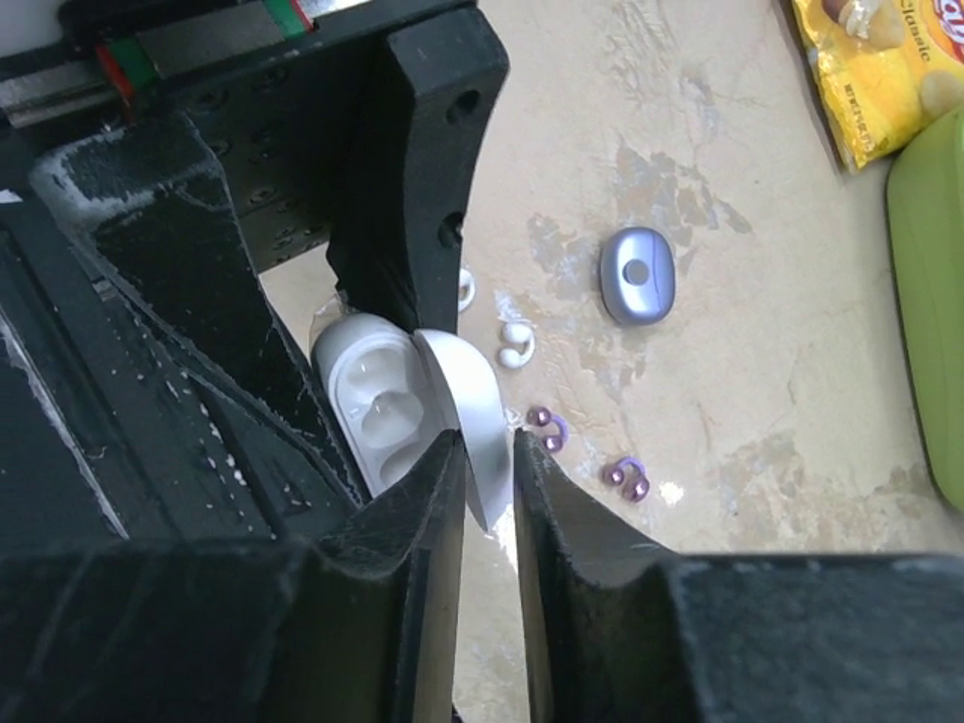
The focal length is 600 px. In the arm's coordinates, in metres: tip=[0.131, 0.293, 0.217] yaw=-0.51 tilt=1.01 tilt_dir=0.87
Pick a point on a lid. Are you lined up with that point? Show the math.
Lid: at (463, 380)
Spot straight below the gripper: (488, 441)
Error right in the picture ~ -0.008 m
Error up in the picture ~ 0.015 m
Picture right, in the arm's axes = (cos(yaw), sin(yaw)) = (cos(-0.51), sin(-0.51)) = (0.873, -0.488)
Picture up, in the arm's axes = (-sin(yaw), cos(yaw)) = (0.488, 0.873)
Move = error right * picture right + error up * picture up = -0.008 * (0.873, -0.488) + 0.015 * (0.488, 0.873) = (0.000, 0.017) m
Goal = tip + move = (0.131, 0.293) + (0.000, 0.017) = (0.131, 0.310) m
Distance to move = sqrt(0.000**2 + 0.017**2) = 0.017 m
Lined up (within 0.02 m)? 0.017 < 0.02, so yes
